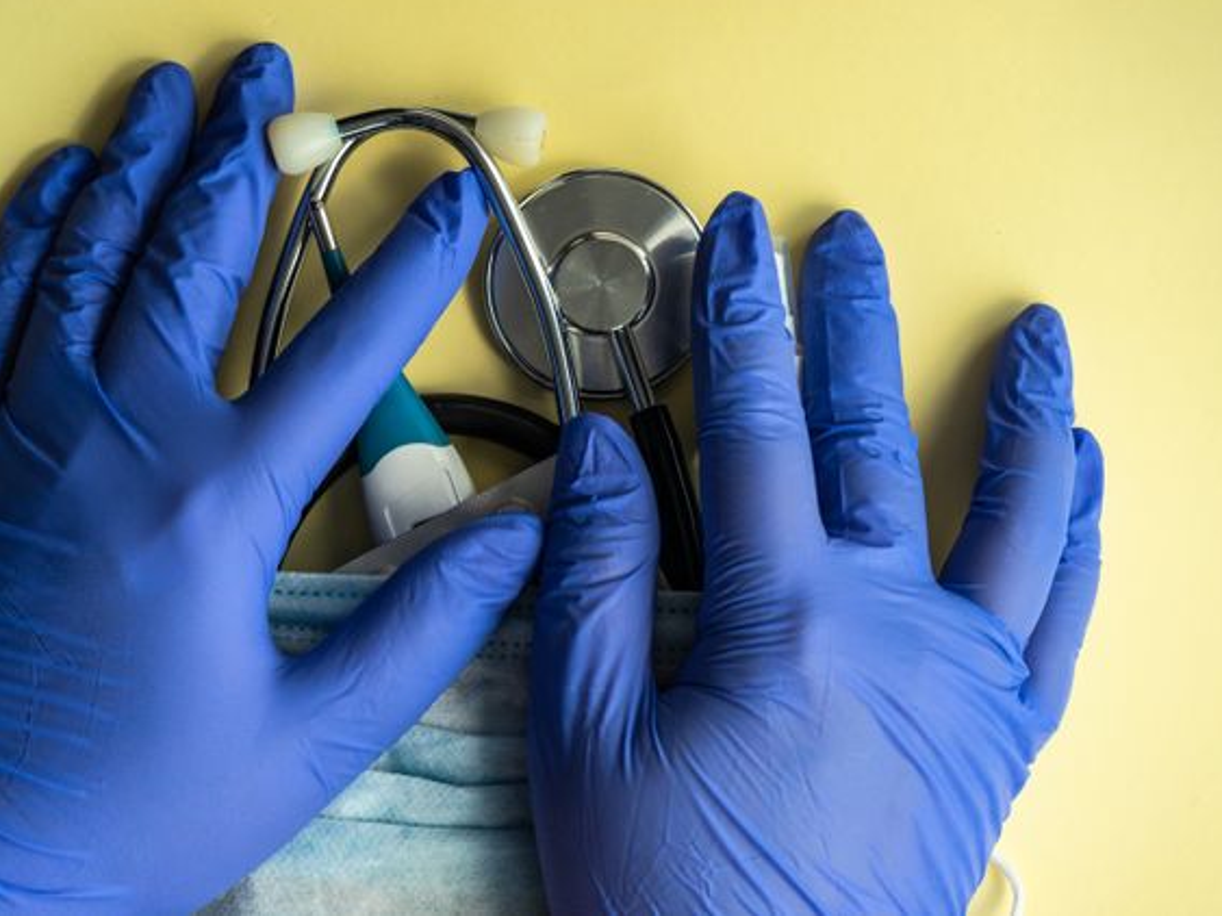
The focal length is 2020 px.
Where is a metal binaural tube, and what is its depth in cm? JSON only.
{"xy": [495, 200], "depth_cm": 39.0}
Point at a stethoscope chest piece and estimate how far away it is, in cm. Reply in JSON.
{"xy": [600, 276], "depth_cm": 40.6}
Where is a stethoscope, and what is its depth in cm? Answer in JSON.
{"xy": [539, 291], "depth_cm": 38.6}
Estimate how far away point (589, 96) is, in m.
0.41
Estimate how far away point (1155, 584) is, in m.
0.41
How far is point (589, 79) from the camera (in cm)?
41.4
